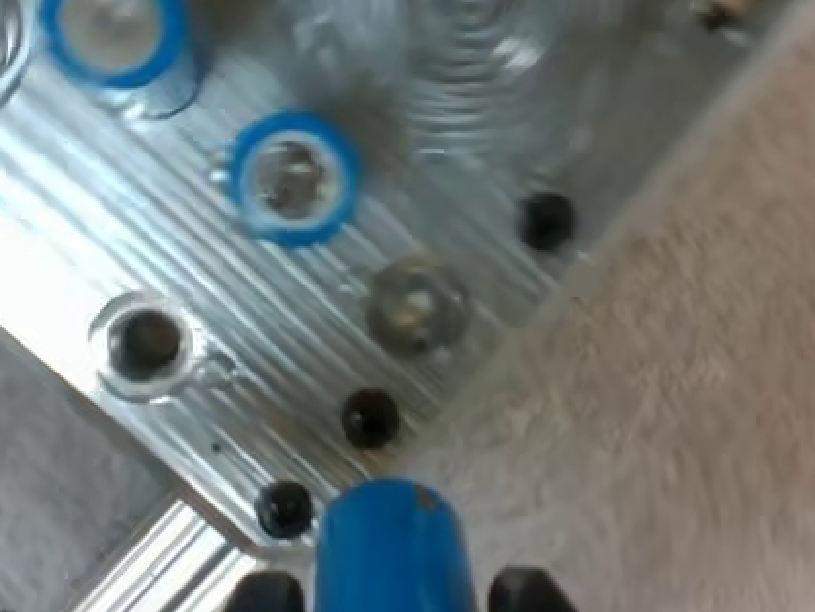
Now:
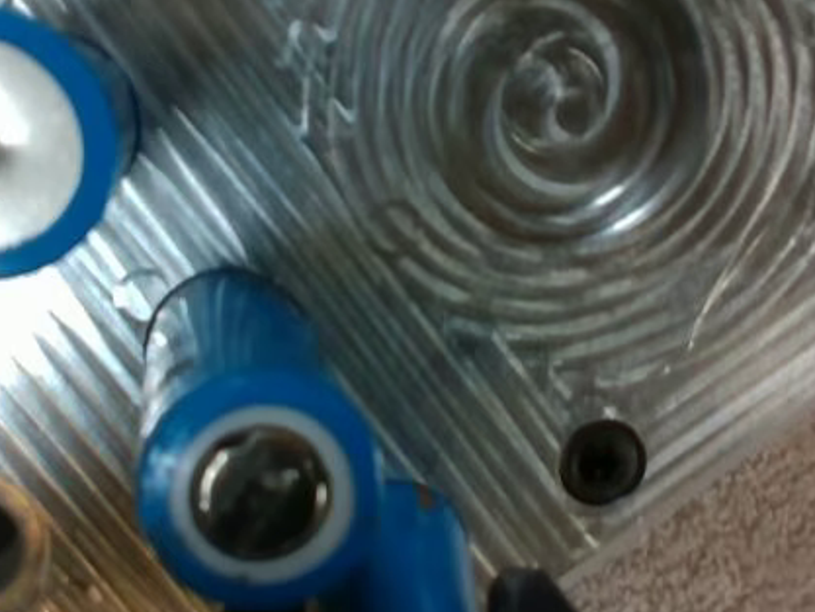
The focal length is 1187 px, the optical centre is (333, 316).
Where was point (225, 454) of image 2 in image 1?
[269, 169]
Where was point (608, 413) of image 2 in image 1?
[542, 188]
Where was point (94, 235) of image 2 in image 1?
[188, 132]
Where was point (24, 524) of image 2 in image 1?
[182, 326]
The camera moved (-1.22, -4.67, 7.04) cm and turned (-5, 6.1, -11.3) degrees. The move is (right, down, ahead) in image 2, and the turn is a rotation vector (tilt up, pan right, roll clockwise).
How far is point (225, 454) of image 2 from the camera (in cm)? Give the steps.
Match in image 1: (269, 169)
Lens distortion: small
Without the rotation = (269, 169) rotated by (5, -6.1, 11.3) degrees = (181, 38)
Shift in y = 38 - 454 = -416 px
Pixels from centre = 38 - 316 = -278 px
Depth = (focal length * move down - pixels from centre * move ahead) / shift = (1187 * (-4.67) - (-278) * 7.04) / (-416) = (-5543.29 - (-1957.12)) / (-416) = -3586.17 / (-416) = 8.6 cm
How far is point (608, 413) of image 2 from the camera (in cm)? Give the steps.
Match in image 1: (542, 188)
Lens distortion: small
Without the rotation = (542, 188) rotated by (5, -6.1, 11.3) degrees = (447, 116)
Shift in y = 116 - 413 = -297 px
Pixels from centre = 116 - 316 = -200 px
Depth = (focal length * move down - pixels from centre * move ahead) / shift = (1187 * (-4.67) - (-200) * 7.04) / (-297) = (-5543.29 - (-1408)) / (-297) = -4135.29 / (-297) = 13.9 cm
